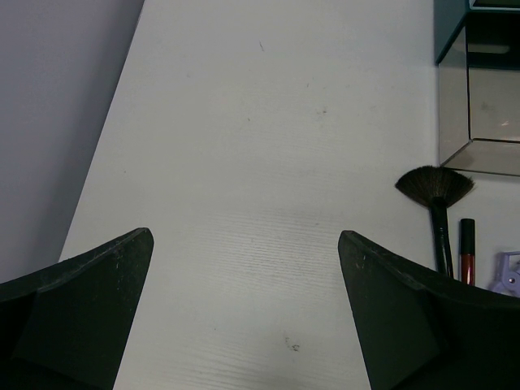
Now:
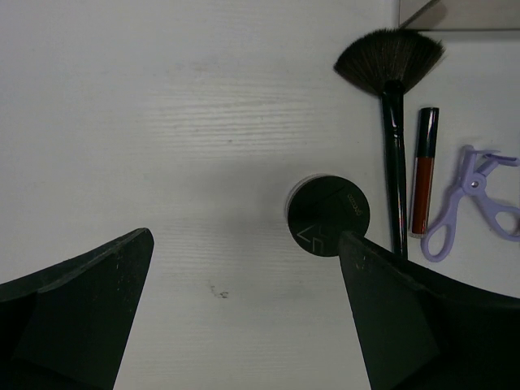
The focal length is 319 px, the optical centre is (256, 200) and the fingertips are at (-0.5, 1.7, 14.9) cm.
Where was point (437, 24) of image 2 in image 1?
[467, 167]
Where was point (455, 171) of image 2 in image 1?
[494, 270]
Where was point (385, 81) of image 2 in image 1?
[432, 197]
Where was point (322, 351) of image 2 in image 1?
out of view
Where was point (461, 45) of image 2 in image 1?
[486, 181]
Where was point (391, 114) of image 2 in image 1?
[438, 220]
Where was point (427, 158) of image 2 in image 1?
[469, 255]
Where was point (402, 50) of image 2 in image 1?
[444, 179]
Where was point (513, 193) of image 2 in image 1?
out of view
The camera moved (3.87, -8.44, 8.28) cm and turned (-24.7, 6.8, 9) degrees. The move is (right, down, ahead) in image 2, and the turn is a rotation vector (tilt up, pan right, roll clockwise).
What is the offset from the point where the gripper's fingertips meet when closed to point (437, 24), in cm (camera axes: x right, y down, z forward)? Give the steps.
Match in image 1: (467, 167)
Lens distortion: small
Without the rotation = (467, 167) rotated by (24.7, -6.8, -9) degrees = (427, -15)
Disparity in y = -15 - 24 = -39 px
Pixels from centre = -15 - 200 = -215 px
Depth = (focal length · move down - pixels from centre · move ahead) / disparity = (319 · (-8.44) - (-215) · 8.28) / (-39) = (-2692.36 - (-1780.2)) / (-39) = -912.16 / (-39) = 23.4 cm
Right of the camera ≈ 13.5 cm
Down from the camera ≈ -13.2 cm
From the fingertips = (right, down, depth) - fingertips = (13.5, -13.2, 23.4) - (-0.5, 1.7, 14.9) = (14.0, -14.9, 8.5) cm
If I closed now, would that point be between the fingertips? no
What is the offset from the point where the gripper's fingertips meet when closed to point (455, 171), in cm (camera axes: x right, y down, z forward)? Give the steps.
Match in image 1: (494, 270)
Lens distortion: small
Without the rotation = (494, 270) rotated by (24.7, -6.8, -9) degrees = (441, 97)
Disparity in y = 97 - 171 = -74 px
Pixels from centre = 97 - 200 = -103 px
Depth = (focal length · move down - pixels from centre · move ahead) / disparity = (319 · (-8.44) - (-103) · 8.28) / (-74) = (-2692.36 - (-852.84)) / (-74) = -1839.52 / (-74) = 24.9 cm
Right of the camera ≈ 15.7 cm
Down from the camera ≈ -2.3 cm
From the fingertips = (right, down, depth) - fingertips = (15.7, -2.3, 24.9) - (-0.5, 1.7, 14.9) = (16.2, -4.0, 10.0) cm
If I closed now, would that point be between the fingertips? no
